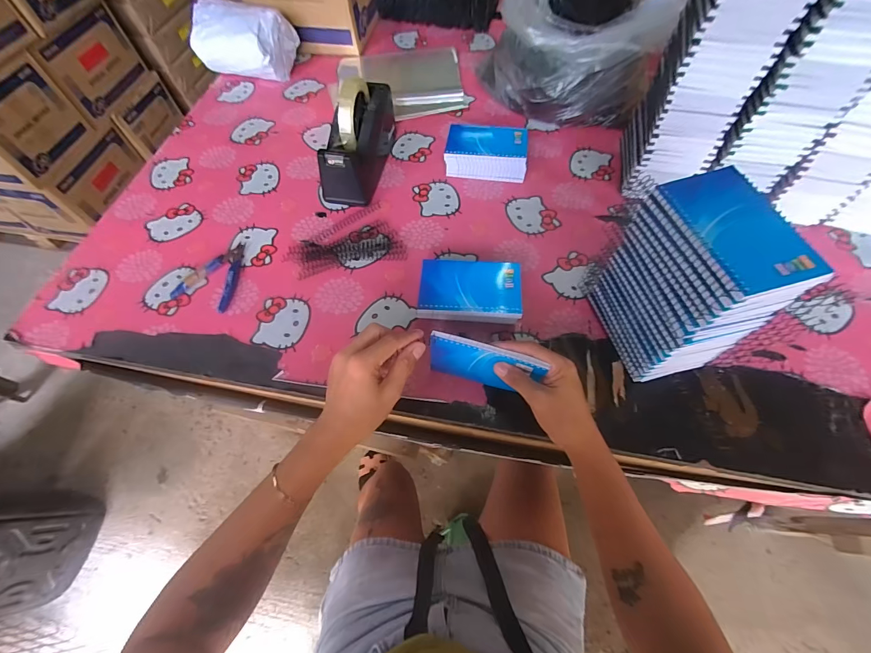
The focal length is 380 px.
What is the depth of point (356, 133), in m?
0.58
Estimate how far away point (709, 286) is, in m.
0.37
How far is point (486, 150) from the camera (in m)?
0.62
